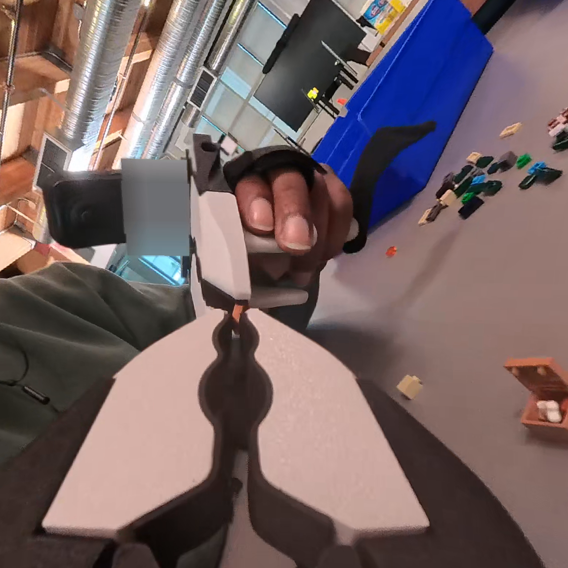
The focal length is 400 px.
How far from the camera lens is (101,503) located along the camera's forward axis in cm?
5.9

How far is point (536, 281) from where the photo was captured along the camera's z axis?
8.66 inches

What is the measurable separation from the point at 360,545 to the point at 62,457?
55mm

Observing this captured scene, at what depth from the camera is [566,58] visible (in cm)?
38.4

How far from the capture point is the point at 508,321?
215 millimetres

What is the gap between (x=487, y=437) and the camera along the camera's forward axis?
0.172 metres

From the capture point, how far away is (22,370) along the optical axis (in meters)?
0.301

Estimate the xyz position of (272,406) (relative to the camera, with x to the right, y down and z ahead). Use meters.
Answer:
(-0.003, 0.028, 0.085)

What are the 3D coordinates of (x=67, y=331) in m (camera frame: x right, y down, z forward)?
(-0.211, 0.050, 0.357)

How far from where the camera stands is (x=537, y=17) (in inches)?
20.94

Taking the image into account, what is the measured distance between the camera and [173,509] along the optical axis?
0.060m

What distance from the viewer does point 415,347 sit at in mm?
263

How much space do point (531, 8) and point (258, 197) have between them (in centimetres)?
56.3

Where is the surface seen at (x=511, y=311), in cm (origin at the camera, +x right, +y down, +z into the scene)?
(11.3, 1.8, 21.8)
